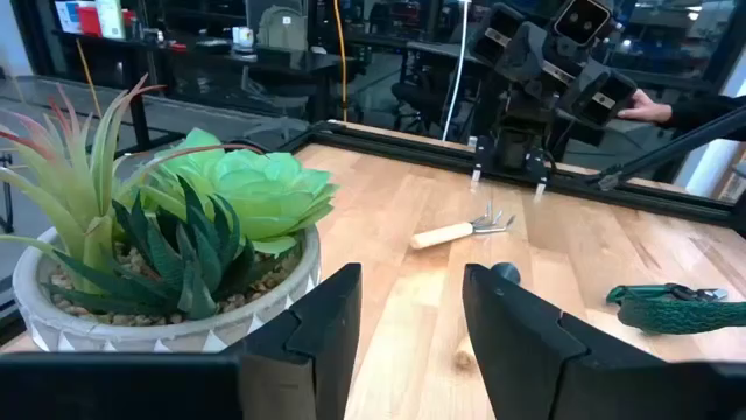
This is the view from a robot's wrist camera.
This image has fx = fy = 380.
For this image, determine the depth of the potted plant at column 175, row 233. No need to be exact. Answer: 6 inches from the camera.
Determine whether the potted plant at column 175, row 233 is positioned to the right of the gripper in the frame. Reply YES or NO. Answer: NO
